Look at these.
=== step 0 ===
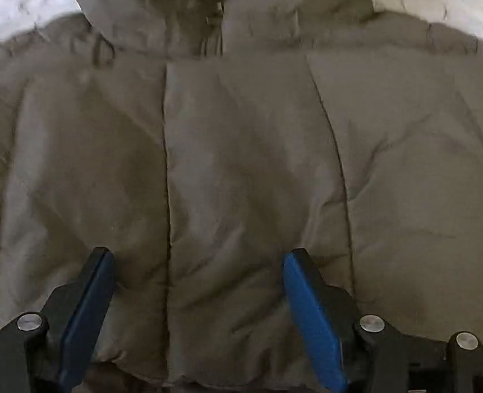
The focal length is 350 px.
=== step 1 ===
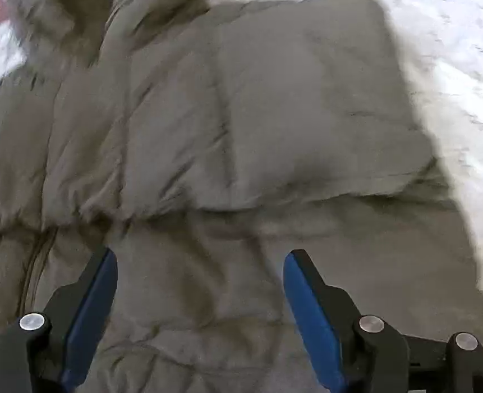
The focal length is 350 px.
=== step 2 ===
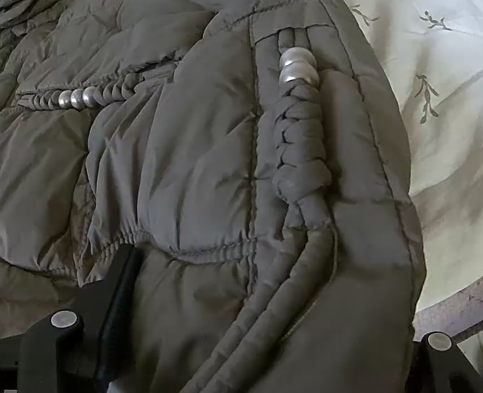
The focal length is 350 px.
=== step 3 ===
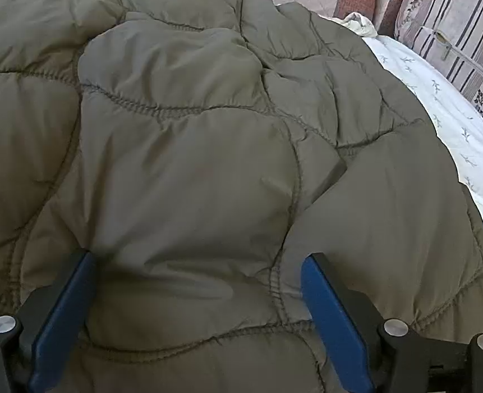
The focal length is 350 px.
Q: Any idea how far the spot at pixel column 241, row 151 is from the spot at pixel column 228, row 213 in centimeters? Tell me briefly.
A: Best guess: 2.7 cm.
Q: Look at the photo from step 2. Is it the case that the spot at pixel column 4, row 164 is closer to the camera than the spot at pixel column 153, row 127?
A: Nope
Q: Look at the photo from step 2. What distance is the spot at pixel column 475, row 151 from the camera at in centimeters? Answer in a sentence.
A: Its depth is about 11.2 cm.
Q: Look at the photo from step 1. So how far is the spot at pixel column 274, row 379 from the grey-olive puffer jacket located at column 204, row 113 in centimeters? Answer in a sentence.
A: I get 15.3 cm.
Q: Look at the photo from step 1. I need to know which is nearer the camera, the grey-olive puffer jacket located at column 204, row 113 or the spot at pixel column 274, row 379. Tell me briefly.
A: Looks like the spot at pixel column 274, row 379.
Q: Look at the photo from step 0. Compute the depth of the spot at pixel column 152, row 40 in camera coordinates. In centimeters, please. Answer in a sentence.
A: That's 19.4 cm.
